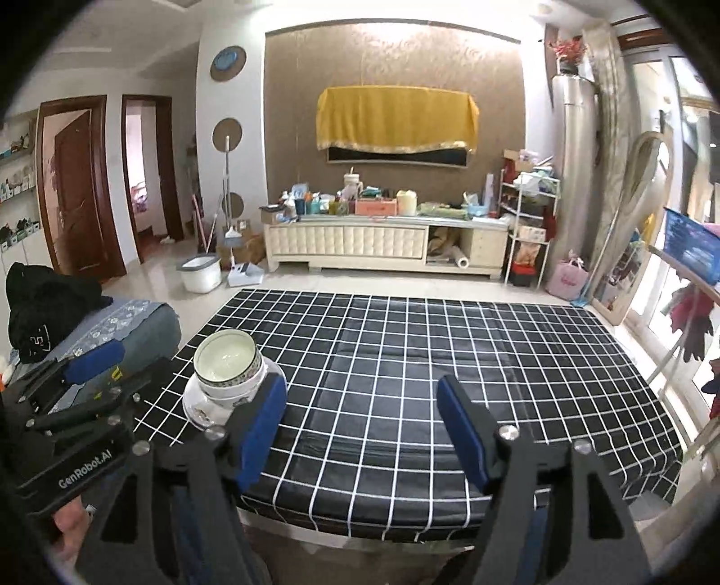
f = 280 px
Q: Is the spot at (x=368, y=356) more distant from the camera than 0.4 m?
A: Yes.
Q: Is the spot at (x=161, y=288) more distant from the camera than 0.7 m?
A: Yes.
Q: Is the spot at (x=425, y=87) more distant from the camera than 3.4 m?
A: No.
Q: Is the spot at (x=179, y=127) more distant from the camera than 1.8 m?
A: Yes.
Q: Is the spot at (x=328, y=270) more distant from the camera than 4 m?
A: No.
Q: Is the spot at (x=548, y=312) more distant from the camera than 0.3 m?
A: Yes.
